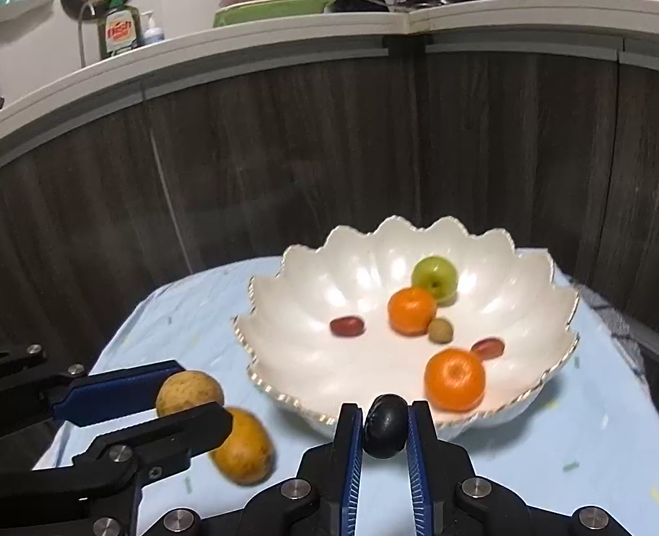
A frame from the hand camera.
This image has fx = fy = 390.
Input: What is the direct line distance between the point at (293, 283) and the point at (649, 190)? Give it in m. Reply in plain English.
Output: The 3D distance between the point at (293, 283) and the point at (649, 190) comes to 0.400 metres.
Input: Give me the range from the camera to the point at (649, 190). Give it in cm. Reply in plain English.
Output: The point at (649, 190) has a depth from the camera of 30.7 centimetres.
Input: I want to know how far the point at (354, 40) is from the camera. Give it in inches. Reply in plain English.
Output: From the lens, the point at (354, 40) is about 21.8 inches away.
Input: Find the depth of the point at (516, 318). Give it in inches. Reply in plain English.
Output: From the viewpoint of this photo, the point at (516, 318) is 12.8 inches away.
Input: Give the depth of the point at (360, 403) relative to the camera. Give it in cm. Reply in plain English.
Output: The point at (360, 403) appears at a camera distance of 28.7 centimetres.
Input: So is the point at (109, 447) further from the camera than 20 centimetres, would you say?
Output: No
